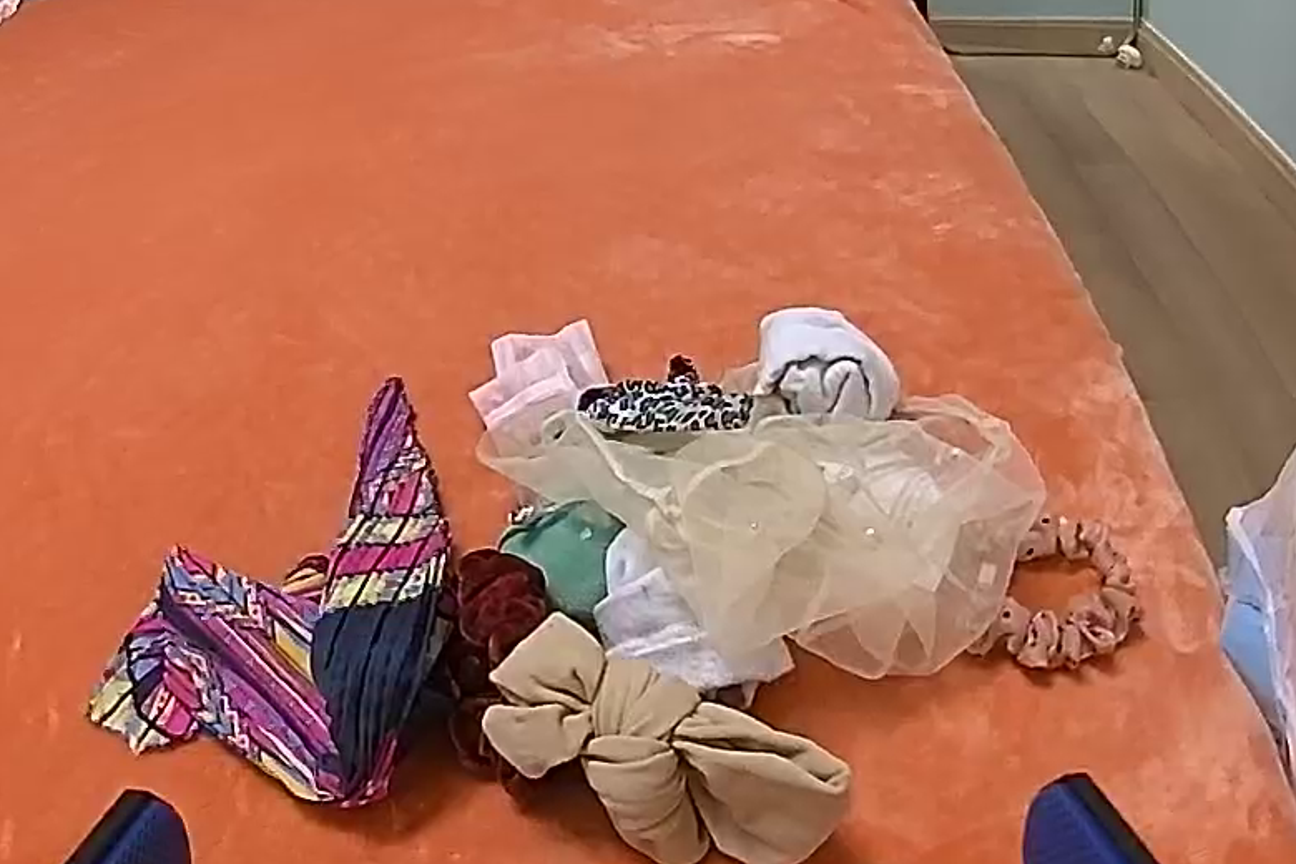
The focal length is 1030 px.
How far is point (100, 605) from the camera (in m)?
0.418
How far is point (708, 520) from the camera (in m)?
0.319
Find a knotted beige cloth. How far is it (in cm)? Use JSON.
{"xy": [692, 778], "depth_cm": 29.7}
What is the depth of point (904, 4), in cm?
82.1
